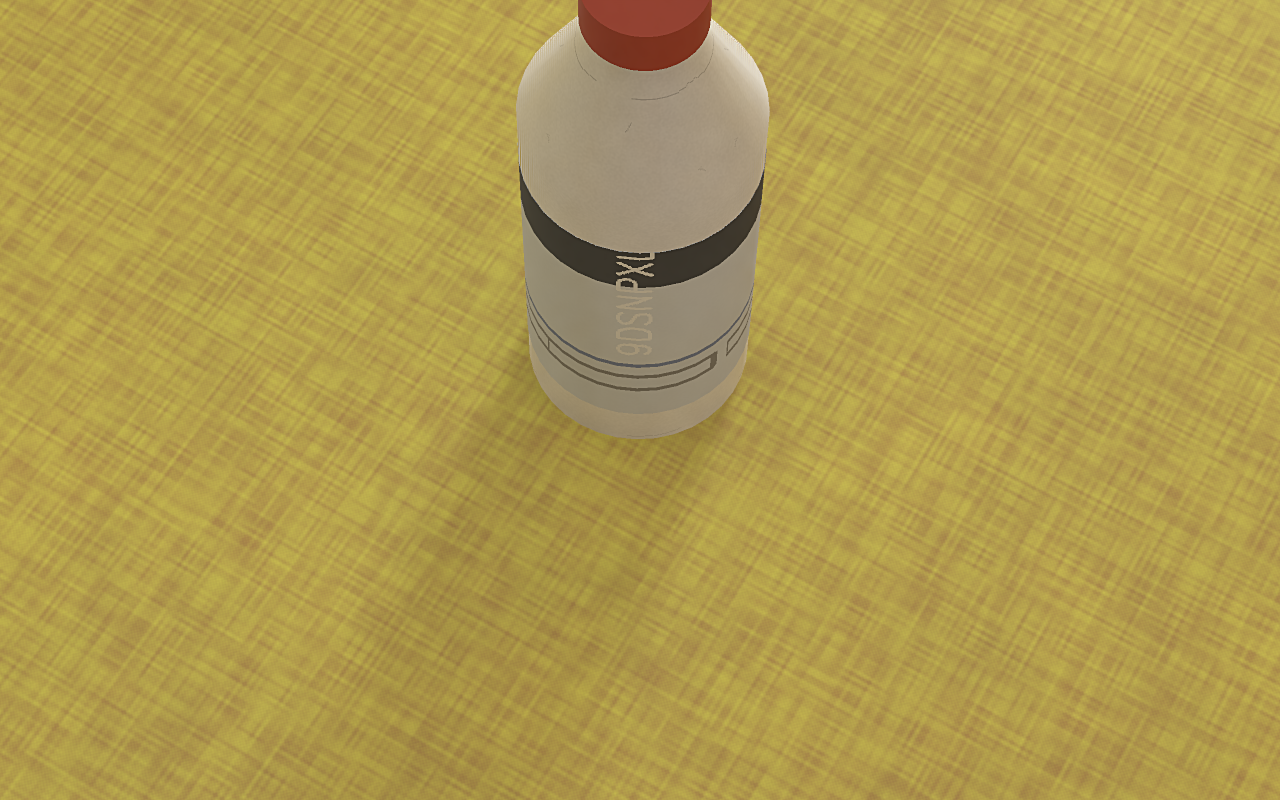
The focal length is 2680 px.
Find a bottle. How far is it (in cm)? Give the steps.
Position in the image: (640, 213)
Opposite edges: (522, 219), (759, 219)
Apparent size = 759 − 522 = 237 px
True size ≈ 5.8 cm
Depth = focal length × true size ÷ apparent size = 2680 × 5.8 ÷ 237 = 65.6 cm
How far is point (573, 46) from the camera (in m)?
0.61
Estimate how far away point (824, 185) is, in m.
0.76
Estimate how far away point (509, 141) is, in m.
0.77
